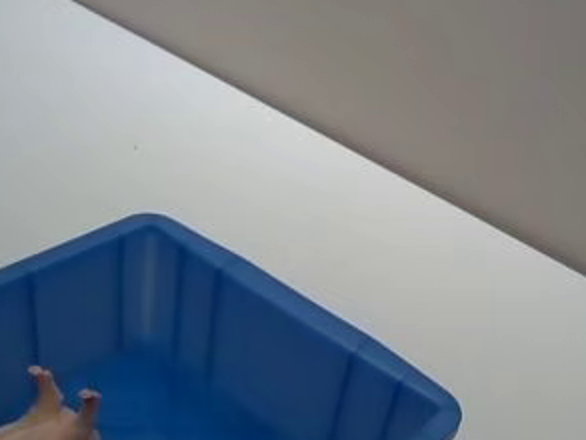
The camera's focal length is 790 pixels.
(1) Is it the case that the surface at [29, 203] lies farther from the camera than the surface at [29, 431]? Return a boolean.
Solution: True
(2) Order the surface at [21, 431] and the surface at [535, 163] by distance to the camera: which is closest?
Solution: The surface at [21, 431]
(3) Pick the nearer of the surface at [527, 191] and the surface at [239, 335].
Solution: The surface at [239, 335]
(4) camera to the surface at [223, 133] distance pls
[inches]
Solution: Approximately 24.5 inches
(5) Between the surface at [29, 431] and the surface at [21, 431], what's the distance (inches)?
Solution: Approximately 0.1 inches
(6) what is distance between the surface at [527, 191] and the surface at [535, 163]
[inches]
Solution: Approximately 0.9 inches
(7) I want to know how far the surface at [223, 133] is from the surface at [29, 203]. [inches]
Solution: Approximately 6.7 inches
